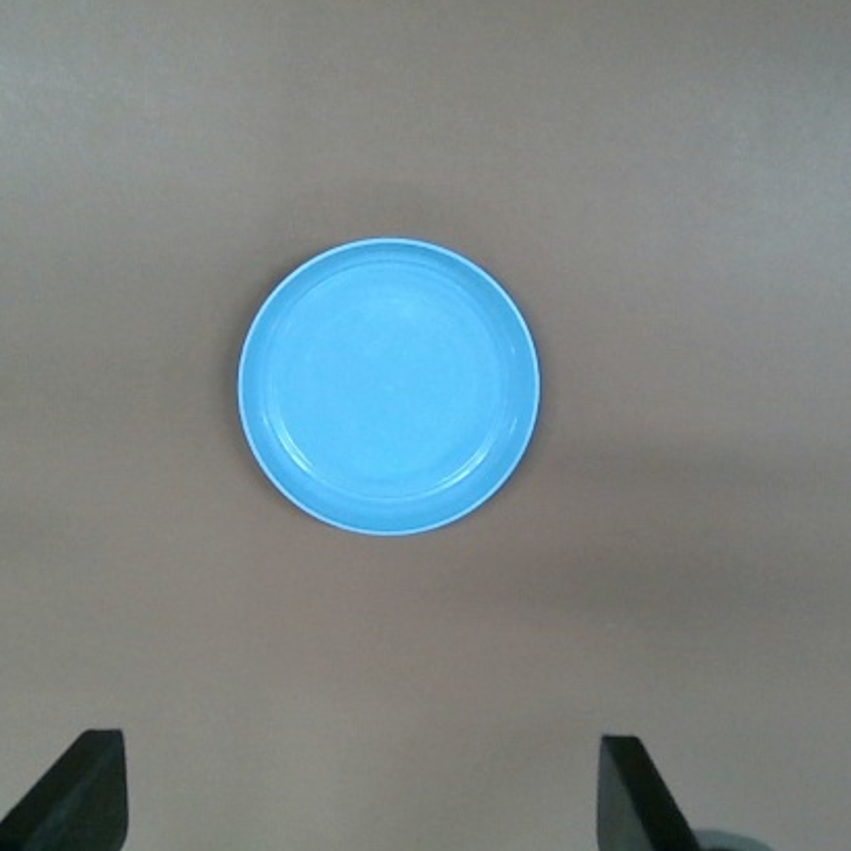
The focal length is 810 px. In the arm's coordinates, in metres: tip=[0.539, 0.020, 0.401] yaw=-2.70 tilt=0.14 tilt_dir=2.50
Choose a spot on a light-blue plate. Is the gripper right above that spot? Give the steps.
Light-blue plate: at (387, 376)
Where the gripper would land: (363, 409)
Error right in the picture ~ 0.017 m
Error up in the picture ~ 0.022 m
Picture right, in the arm's axes = (cos(yaw), sin(yaw)) = (cos(-2.70), sin(-2.70)) = (-0.904, -0.427)
Picture up, in the arm's axes = (-sin(yaw), cos(yaw)) = (0.427, -0.904)
Move = error right * picture right + error up * picture up = 0.017 * (-0.904, -0.427) + 0.022 * (0.427, -0.904) = (-0.006, -0.027) m
Goal = tip + move = (0.539, 0.020) + (-0.006, -0.027) = (0.533, -0.007) m
Length of the move = sqrt((-0.006)**2 + (-0.027)**2) = 0.028 m
Lined up (within 0.02 m)? 0.028 >= 0.02, so no
